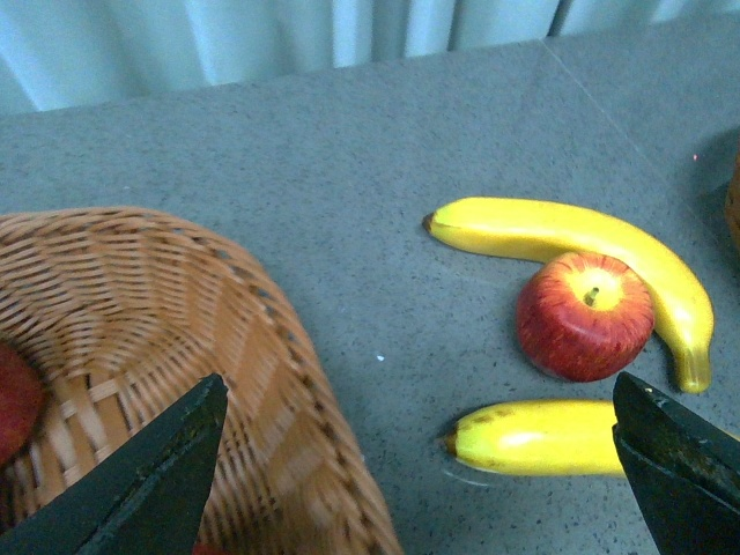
distance from camera to the spot at <272, 209> (cm) = 33.3
larger camera distance the spot at <36, 243> or the spot at <450, 283> = spot at <450, 283>
closer to camera (the spot at <726, 267> vs the spot at <302, 24>) = spot at <726, 267>
measured depth of the spot at <180, 259> (cm) = 24.1
viewer distance to the spot at <683, 32> (cm) = 50.6
